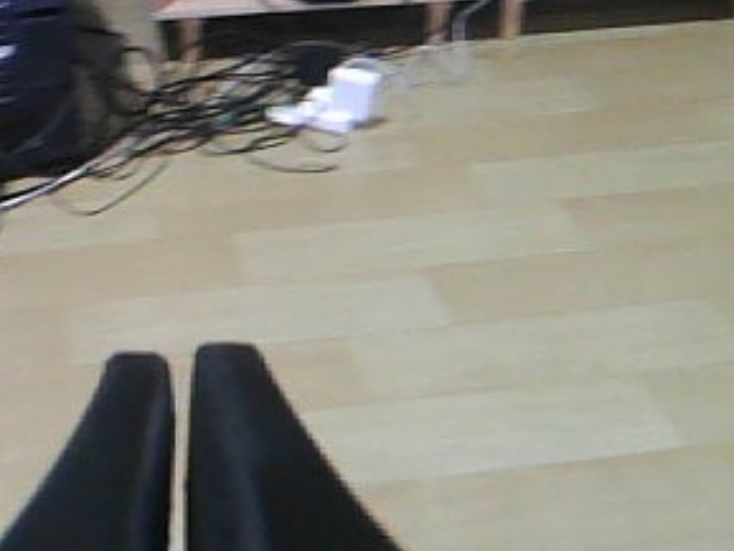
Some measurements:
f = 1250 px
Point (623, 13) sits two hundred fifty centimetres from the camera.
Of the pair point (704, 283) and point (415, 415), the one farther out is point (704, 283).
The range from the camera to point (669, 54) is two hundred thirty-six centimetres.
Point (527, 440) has a depth from the camera of one hundred fifty centimetres.
distance from point (623, 13) to point (704, 341) is roughly one hundred two centimetres
Comparing point (704, 341) with point (148, 107), the nearer to the camera is point (704, 341).
distance from point (148, 107) to point (669, 54) is roughly ninety-six centimetres
